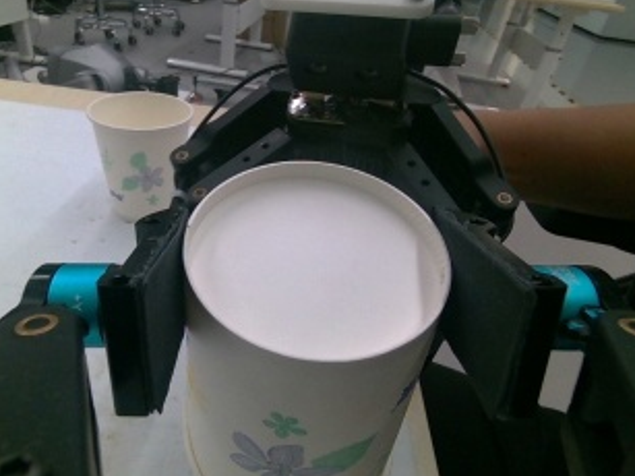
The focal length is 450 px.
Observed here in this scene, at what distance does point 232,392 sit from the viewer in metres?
0.084

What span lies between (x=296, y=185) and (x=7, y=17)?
8.655ft

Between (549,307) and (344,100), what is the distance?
12.3 centimetres

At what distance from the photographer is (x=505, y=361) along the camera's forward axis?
0.080 m

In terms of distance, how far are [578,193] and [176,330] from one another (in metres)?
0.327

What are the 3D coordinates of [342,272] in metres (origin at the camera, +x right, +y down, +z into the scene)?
(0.005, 0.007, 0.092)

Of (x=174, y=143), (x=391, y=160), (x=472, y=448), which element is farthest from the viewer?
(x=472, y=448)

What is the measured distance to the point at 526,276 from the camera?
0.258 ft

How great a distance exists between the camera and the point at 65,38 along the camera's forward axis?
2.670 meters

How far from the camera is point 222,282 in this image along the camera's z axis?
3.42 inches

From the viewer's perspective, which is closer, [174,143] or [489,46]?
[174,143]

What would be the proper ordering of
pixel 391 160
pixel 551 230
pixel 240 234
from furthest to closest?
pixel 551 230, pixel 391 160, pixel 240 234

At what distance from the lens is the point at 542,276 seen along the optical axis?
7.8 centimetres

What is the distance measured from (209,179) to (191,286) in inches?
3.61

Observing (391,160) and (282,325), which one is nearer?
(282,325)

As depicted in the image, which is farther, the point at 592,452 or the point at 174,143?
the point at 174,143

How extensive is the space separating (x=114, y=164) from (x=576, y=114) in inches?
12.55

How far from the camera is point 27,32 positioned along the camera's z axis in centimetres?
222.2

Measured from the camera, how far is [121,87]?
179.2cm

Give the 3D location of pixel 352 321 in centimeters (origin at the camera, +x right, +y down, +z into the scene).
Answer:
(0.6, 1.5, 8.4)

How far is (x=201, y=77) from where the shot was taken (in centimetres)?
234.7

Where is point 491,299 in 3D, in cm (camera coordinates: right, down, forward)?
(3.1, 1.1, 8.5)
